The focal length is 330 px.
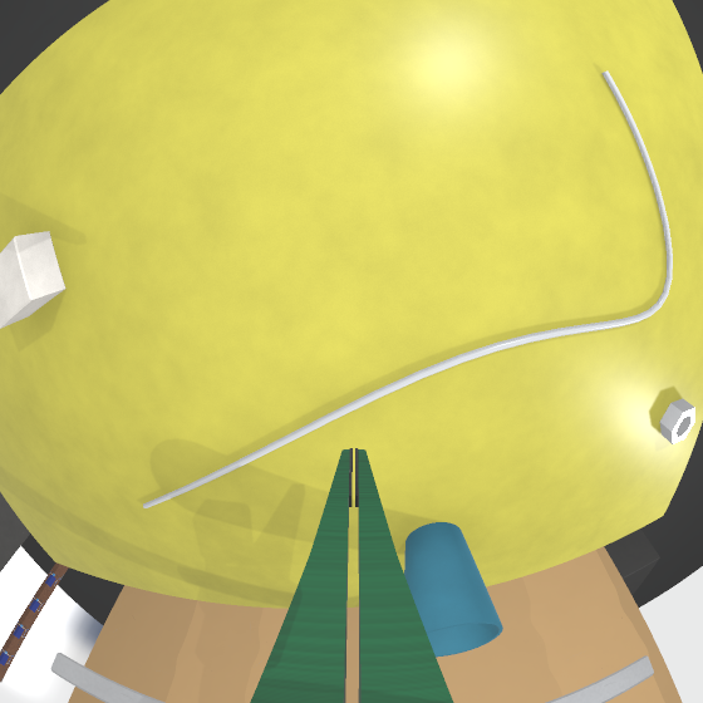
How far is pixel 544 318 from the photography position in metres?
0.200

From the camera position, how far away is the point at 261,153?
169 mm

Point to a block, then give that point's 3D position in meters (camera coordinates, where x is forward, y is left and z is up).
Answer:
(28, 276), at (0.159, 0.237, 0.055)

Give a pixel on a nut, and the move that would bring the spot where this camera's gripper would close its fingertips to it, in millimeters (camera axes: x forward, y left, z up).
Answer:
[674,418], offset (91, -313, -27)

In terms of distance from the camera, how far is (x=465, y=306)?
20.0 centimetres

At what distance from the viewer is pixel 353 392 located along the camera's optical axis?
22.2 centimetres

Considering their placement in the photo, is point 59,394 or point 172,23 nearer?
point 172,23

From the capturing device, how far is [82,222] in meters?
0.181

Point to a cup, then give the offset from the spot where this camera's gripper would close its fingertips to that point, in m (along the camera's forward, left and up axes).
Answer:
[448, 590], offset (0.072, -0.070, -0.135)

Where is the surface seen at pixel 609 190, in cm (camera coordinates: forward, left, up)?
(16.5, -17.9, 11.2)

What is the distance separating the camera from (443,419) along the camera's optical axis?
9.00 inches

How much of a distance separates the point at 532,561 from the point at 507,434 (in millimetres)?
216

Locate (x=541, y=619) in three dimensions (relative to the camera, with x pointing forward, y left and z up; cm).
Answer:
(37.5, -32.5, -45.8)

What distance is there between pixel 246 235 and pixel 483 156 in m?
0.151

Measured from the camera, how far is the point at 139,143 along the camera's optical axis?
0.163 meters

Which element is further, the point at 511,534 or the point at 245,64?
the point at 511,534

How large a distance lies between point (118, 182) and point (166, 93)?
0.229 ft

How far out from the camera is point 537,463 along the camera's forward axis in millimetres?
244

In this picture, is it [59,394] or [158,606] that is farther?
[158,606]

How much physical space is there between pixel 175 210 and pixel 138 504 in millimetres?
293
